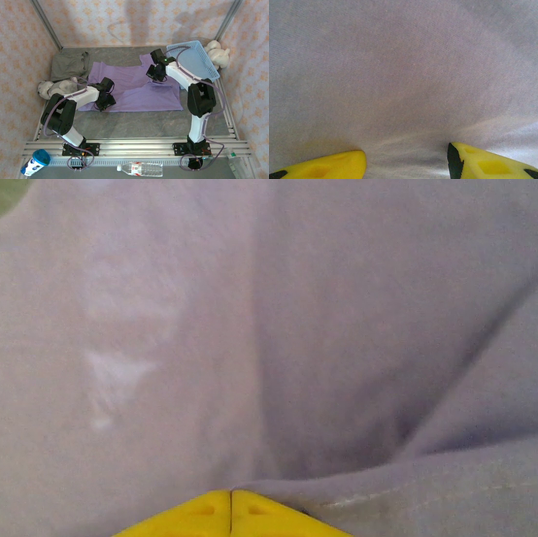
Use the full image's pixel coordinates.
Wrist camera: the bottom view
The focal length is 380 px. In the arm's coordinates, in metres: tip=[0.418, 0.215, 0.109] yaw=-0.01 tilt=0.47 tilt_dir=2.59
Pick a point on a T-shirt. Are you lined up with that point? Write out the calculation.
T-shirt: pixel (162, 331)
Where the gripper would land: (312, 406)
Offset right in the picture ≈ -0.076 m
Offset up in the picture ≈ 0.030 m
Picture right, in the arm's axes = (cos(yaw), sin(yaw)) = (cos(-0.01), sin(-0.01)) = (1.000, -0.010)
Picture up, in the arm's axes = (-sin(yaw), cos(yaw)) = (0.010, 1.000)
Move = offset right × picture right + offset up × picture up = -0.076 × (1.000, -0.010) + 0.030 × (0.010, 1.000) = (-0.076, 0.031) m
Target = tip + move = (0.418, 0.215) + (-0.076, 0.031) = (0.342, 0.246) m
Length of the move = √((-0.076)² + 0.031²) = 0.082 m
Lined up (within 0.02 m)? 0.082 ≥ 0.02, so no
